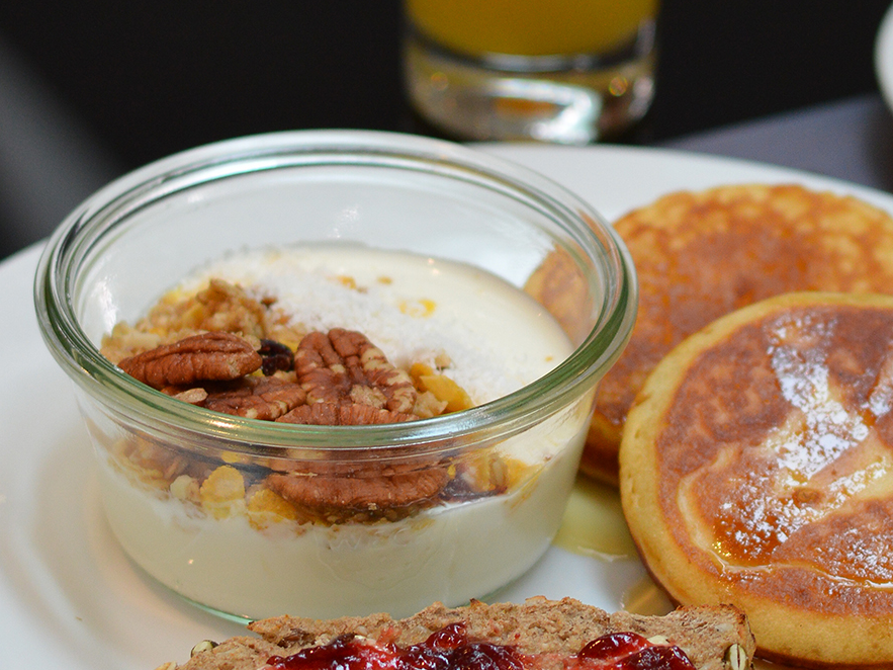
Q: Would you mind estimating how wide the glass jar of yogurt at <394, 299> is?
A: 102 mm
